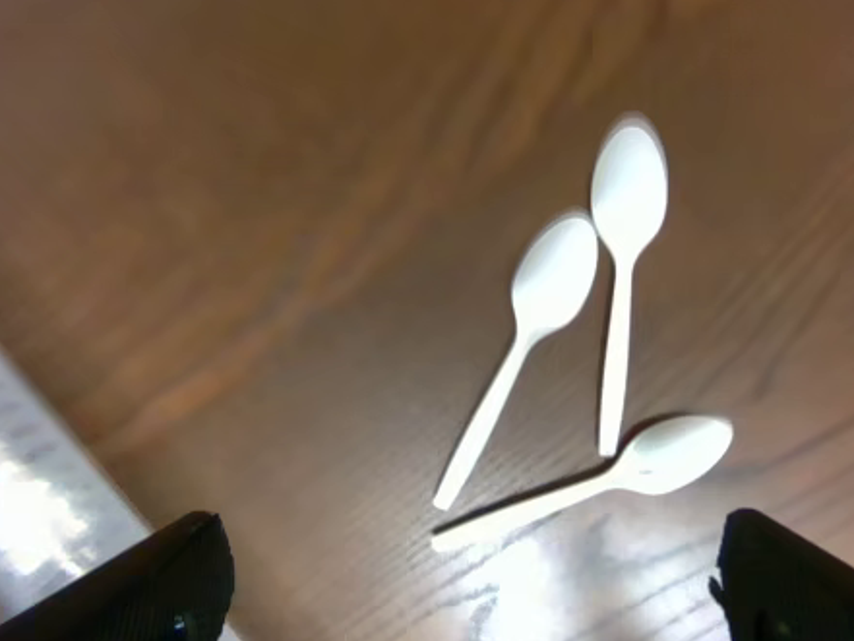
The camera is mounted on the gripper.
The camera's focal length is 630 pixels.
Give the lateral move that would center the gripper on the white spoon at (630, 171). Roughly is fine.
3 inches right

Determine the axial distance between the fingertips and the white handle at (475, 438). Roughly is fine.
8 inches

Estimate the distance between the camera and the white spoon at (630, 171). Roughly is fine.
12 inches

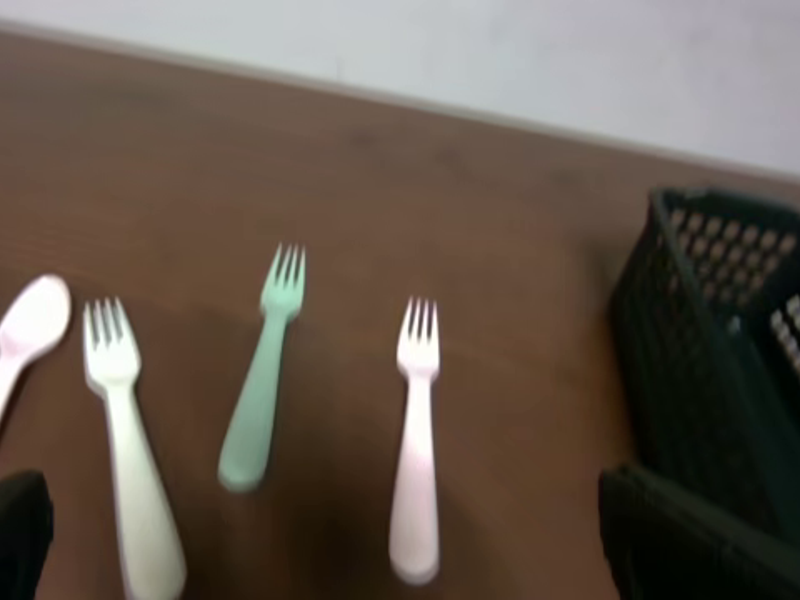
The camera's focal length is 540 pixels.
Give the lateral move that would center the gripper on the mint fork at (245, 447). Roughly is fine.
2 inches left

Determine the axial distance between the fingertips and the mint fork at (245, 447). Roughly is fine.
5 inches

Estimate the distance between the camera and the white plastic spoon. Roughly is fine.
12 inches

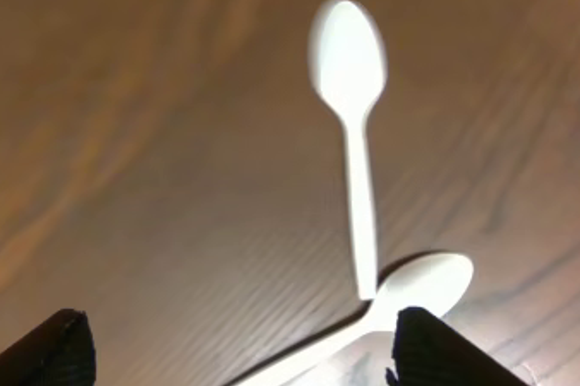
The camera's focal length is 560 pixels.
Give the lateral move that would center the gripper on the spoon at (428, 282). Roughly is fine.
4 inches right

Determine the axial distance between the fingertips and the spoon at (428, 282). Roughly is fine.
7 inches

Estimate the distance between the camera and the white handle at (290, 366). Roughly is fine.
13 inches

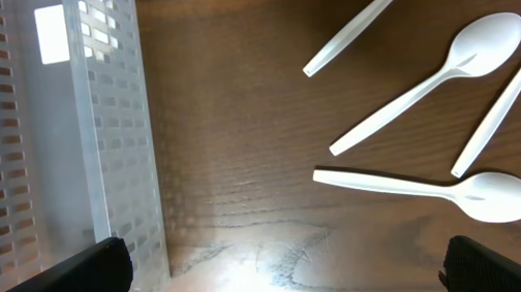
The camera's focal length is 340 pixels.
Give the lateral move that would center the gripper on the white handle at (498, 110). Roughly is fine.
6 inches right

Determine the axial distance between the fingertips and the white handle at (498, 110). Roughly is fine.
6 inches

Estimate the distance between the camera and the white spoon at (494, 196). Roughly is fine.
10 inches

